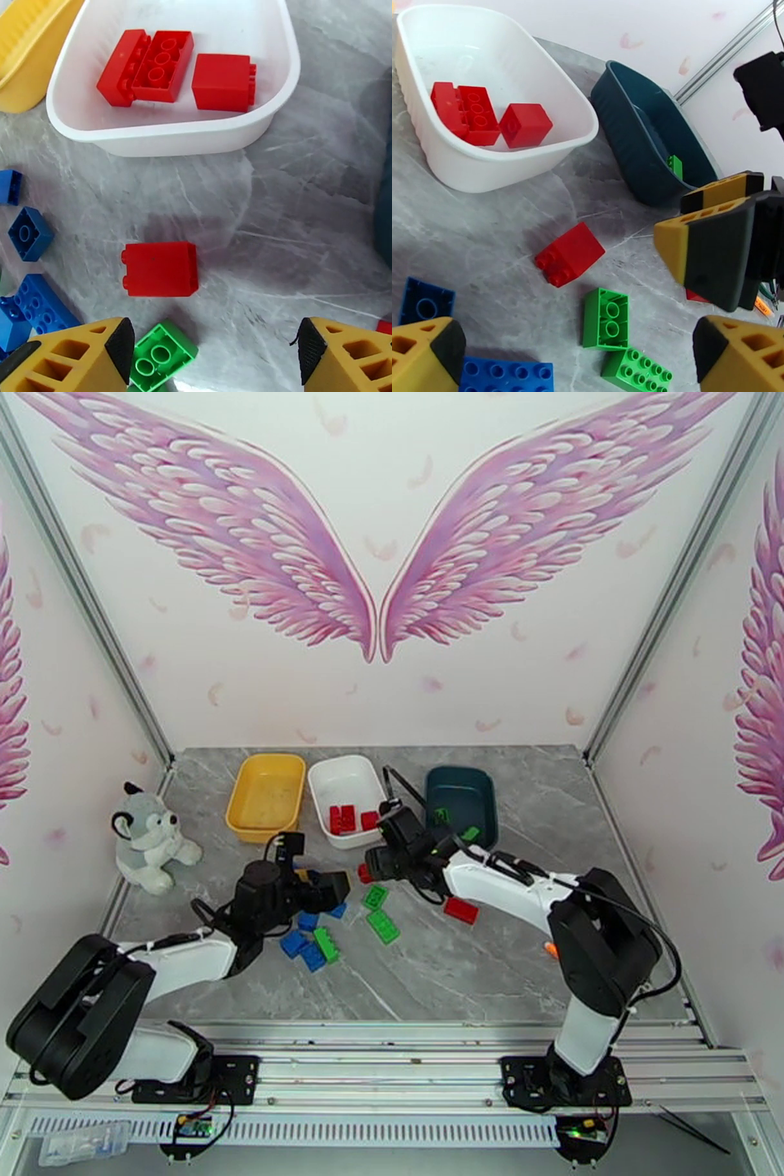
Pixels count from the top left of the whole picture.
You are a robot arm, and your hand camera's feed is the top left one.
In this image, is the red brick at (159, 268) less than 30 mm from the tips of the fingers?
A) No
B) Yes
A)
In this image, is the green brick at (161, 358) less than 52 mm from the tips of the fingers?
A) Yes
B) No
B)
